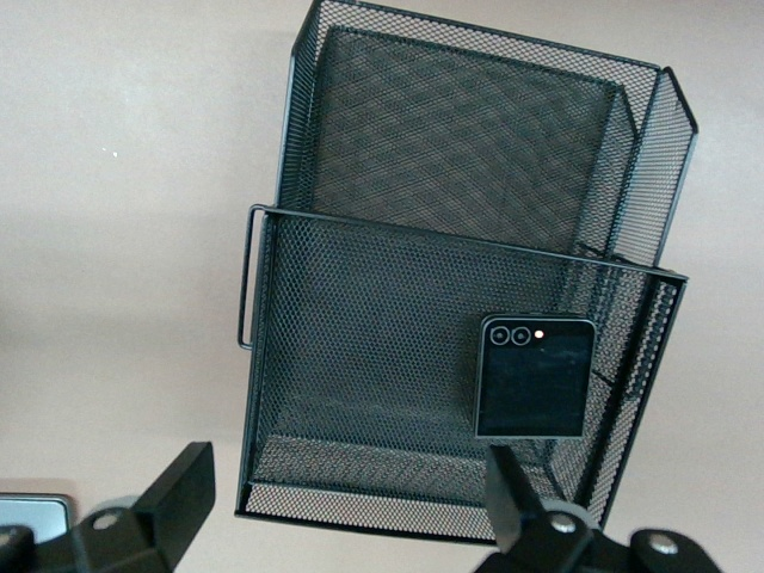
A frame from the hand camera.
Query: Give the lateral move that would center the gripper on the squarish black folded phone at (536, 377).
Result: 10.8 centimetres right
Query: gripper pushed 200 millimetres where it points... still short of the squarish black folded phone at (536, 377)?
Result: No
